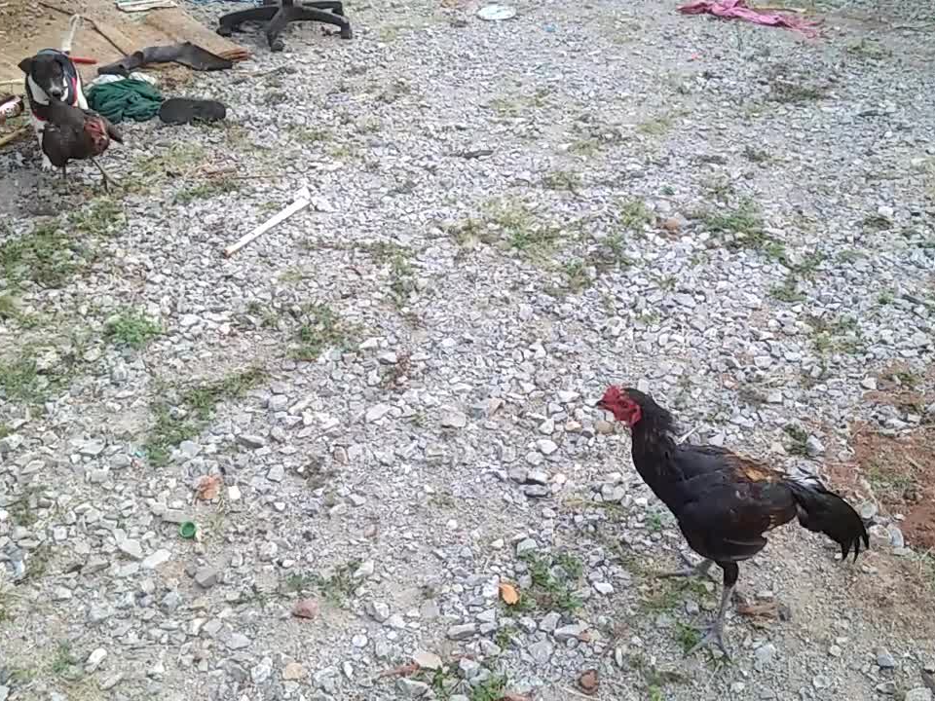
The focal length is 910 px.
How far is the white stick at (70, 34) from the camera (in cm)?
739.3
